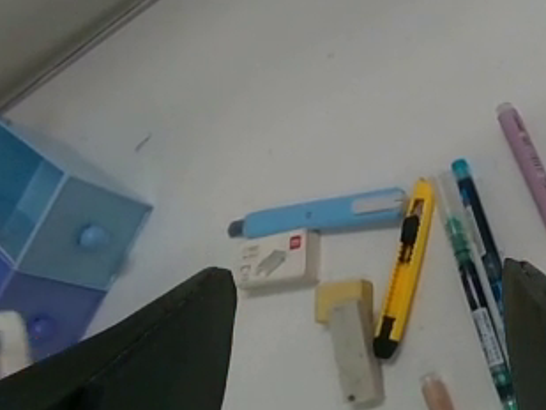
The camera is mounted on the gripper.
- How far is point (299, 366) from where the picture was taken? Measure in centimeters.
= 41.7
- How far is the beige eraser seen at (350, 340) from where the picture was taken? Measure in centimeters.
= 37.8
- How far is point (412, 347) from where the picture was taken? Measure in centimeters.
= 37.3
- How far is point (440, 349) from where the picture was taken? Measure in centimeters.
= 36.2
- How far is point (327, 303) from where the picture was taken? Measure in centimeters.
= 40.4
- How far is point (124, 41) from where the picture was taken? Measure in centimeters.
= 65.6
